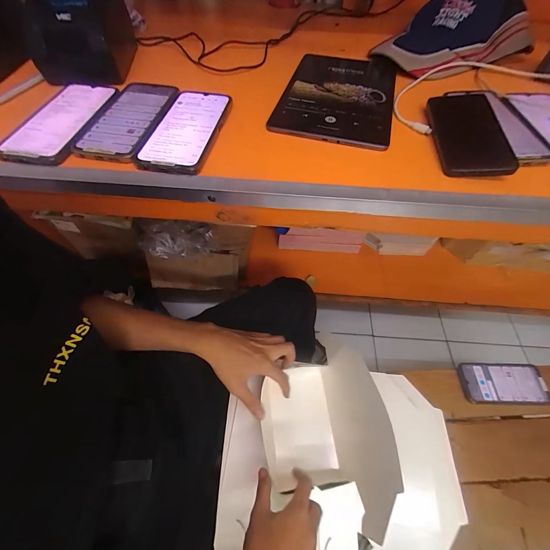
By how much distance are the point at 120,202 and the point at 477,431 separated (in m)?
0.733

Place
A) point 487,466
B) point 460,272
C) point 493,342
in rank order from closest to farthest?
point 487,466 < point 460,272 < point 493,342

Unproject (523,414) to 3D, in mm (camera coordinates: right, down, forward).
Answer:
(498, 280, 520)

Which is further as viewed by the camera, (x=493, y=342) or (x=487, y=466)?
(x=493, y=342)

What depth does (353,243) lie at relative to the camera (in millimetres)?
899

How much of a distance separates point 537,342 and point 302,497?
4.257 feet

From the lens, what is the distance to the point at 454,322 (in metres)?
1.124

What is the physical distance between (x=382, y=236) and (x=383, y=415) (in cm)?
57.3

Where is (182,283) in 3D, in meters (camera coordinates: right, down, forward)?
(-0.275, 0.025, 0.785)

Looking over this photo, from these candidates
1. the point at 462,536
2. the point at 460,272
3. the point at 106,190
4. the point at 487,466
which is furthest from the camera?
the point at 460,272

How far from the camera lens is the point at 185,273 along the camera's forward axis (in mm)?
767

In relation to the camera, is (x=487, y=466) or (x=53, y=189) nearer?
(x=53, y=189)

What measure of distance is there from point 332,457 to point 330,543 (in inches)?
4.33

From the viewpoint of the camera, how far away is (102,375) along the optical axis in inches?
15.68

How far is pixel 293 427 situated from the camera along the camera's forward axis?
487 mm

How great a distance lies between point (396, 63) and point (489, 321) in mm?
1157

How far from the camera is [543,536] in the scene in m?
0.431

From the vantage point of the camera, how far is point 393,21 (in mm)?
637

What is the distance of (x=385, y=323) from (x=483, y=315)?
45.2 cm

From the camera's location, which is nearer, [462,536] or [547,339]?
[462,536]

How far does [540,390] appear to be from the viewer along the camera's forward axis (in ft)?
1.784

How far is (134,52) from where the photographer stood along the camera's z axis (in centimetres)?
52.1

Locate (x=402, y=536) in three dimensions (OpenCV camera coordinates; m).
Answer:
(0.196, 0.400, 0.400)
